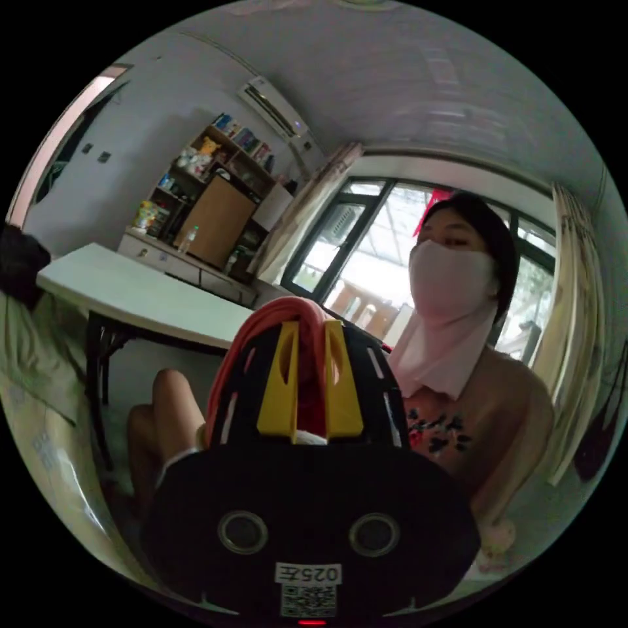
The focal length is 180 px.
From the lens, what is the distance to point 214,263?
1501 mm

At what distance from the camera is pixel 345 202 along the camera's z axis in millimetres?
1874

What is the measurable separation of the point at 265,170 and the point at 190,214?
84.2 centimetres

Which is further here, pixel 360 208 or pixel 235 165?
pixel 360 208

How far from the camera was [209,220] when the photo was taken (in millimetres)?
1297

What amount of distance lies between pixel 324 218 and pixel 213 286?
146.7 centimetres

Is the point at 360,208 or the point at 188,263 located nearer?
the point at 188,263

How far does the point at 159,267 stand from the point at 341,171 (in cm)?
183.3

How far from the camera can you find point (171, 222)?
3.732 feet

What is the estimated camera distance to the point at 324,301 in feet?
5.890

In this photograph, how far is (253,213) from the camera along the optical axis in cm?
158.3

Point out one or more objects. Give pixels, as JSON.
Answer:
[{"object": "table", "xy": [131, 297]}, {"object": "person", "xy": [458, 366]}, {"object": "pink short sleeve", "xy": [307, 320]}]

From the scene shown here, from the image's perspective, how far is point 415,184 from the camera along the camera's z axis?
146.1 centimetres

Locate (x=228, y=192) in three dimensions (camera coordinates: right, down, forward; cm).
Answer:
(-80.5, -115.3, 130.1)

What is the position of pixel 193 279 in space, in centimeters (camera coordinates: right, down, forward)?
(-101.2, -33.6, 127.8)

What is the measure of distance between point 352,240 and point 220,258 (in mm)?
1290

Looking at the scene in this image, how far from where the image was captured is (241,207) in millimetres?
1454
